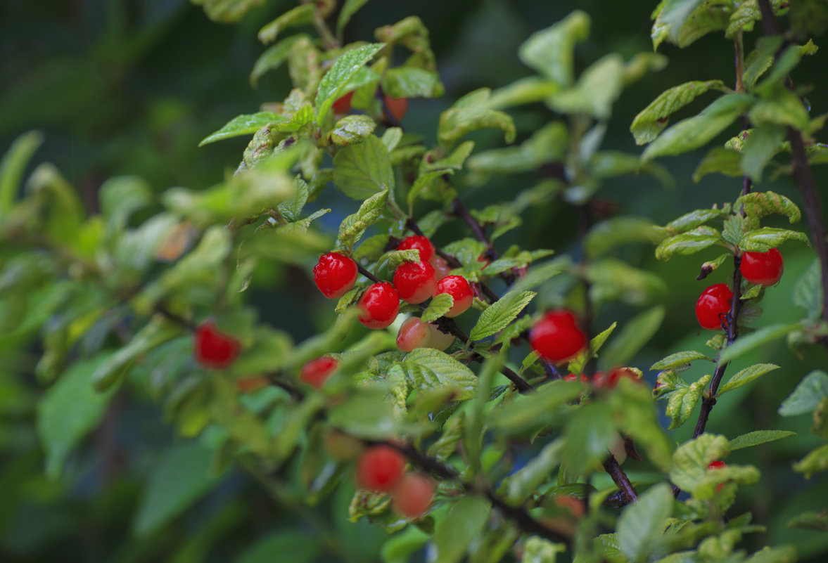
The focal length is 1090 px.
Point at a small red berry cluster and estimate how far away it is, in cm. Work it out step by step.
Position in the image: (401, 289)
Endpoints: (313, 272), (468, 306)
Size in the image = √((468 - 313)² + (306 - 272)²) = 159 px
Real size ≈ 4.3 cm
Distance = focal length · real size / size in the image = 1090 · 4.3 / 159 = 29.5 cm
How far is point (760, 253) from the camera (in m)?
0.289
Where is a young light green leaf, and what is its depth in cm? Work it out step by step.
Position in the image: (698, 126)
Endpoints: (642, 158), (752, 97)
Size in the image = √((752 - 642)² + (158 - 97)²) = 126 px
Real size ≈ 2.8 cm
Distance = focal length · real size / size in the image = 1090 · 2.8 / 126 = 24.2 cm
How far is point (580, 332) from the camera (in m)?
0.232
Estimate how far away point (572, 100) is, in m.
0.213
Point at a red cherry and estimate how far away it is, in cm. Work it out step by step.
Position in the image: (557, 336)
Endpoints: (529, 337), (585, 334)
Size in the image = √((585 - 529)² + (337 - 334)²) = 56 px
Real size ≈ 1.2 cm
Distance = focal length · real size / size in the image = 1090 · 1.2 / 56 = 23.4 cm
